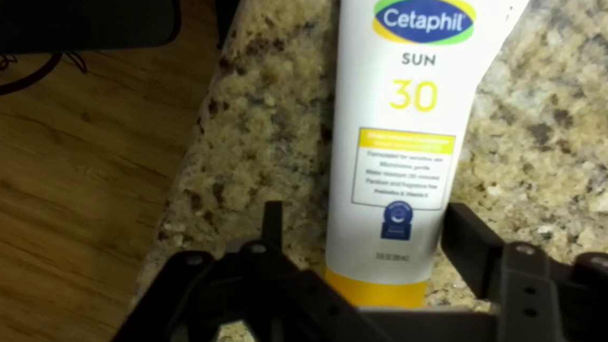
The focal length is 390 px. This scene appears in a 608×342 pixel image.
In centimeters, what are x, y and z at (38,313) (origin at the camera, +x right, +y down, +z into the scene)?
(-87.4, 46.8, 126.0)

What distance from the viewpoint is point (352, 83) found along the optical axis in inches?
5.52

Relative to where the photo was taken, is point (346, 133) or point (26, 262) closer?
point (346, 133)

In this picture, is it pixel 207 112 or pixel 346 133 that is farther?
pixel 207 112

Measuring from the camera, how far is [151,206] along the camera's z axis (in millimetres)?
1107

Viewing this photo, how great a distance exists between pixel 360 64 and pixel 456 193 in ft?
0.256

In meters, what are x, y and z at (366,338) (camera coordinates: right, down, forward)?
(0.012, 0.033, 0.076)

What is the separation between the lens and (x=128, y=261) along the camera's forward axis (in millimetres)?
1172

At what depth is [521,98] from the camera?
16.1 centimetres

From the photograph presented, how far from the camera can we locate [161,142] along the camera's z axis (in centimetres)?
104.5

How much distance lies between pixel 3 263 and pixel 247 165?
55.63 inches

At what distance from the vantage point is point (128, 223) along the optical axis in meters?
1.130

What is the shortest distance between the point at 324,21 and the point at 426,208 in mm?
82

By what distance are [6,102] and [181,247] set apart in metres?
1.152

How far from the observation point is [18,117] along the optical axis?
105.2 cm

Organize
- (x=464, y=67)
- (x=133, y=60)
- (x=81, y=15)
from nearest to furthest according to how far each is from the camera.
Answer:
(x=464, y=67) → (x=81, y=15) → (x=133, y=60)

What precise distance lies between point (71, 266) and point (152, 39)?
1175 mm

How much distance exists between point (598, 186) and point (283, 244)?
5.54 inches

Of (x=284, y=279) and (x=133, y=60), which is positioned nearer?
(x=284, y=279)

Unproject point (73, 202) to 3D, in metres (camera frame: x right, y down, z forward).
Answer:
(-0.674, 0.093, 1.123)

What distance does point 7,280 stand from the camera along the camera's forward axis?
122.4cm

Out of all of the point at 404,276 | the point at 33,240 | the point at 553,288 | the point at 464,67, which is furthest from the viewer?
the point at 33,240

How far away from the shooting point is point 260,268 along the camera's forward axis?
0.110 metres
